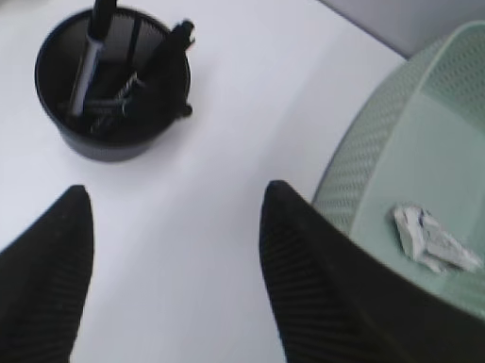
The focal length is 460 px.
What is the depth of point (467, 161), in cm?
38.4
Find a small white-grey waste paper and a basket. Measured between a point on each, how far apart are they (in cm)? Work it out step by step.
Small white-grey waste paper: pixel (426, 243), depth ≈ 35.4 cm
Basket: pixel (412, 149), depth ≈ 37.6 cm
Difference in the image plane ≈ 7.0 cm
Depth difference = 37.6 − 35.4 = 2.2 cm
Distance = √(difference in the image plane² + depth difference²) = √(7.0² + 2.2²) = 7.3 cm
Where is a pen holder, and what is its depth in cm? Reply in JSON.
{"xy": [136, 34], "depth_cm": 28.5}
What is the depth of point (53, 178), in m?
0.322
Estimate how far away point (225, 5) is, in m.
0.370
